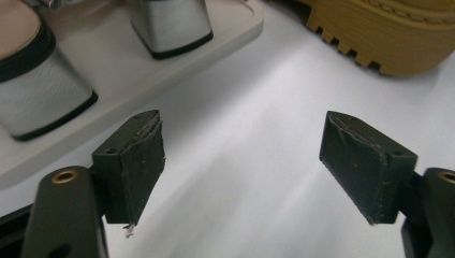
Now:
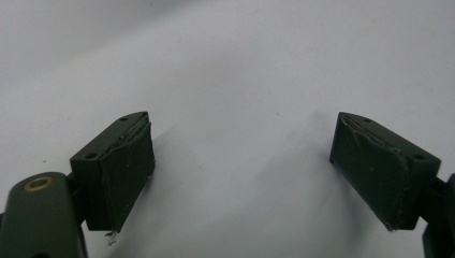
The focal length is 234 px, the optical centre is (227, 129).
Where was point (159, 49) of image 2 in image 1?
out of view
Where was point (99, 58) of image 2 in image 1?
out of view
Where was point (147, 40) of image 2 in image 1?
out of view
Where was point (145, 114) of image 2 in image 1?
on the gripper
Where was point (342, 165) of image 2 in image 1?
on the gripper
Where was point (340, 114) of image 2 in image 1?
on the gripper
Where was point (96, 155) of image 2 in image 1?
on the gripper
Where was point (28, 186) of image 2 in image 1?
on the gripper
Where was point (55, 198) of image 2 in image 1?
on the gripper
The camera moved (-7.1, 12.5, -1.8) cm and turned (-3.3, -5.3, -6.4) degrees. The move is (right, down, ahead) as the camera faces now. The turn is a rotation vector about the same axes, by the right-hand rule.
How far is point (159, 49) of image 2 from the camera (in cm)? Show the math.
Match in image 1: out of view, so can't triangulate
Depth by eye: about 12.9 cm
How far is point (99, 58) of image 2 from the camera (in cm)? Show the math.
Match in image 1: out of view, so can't triangulate
Depth by eye: about 12.6 cm
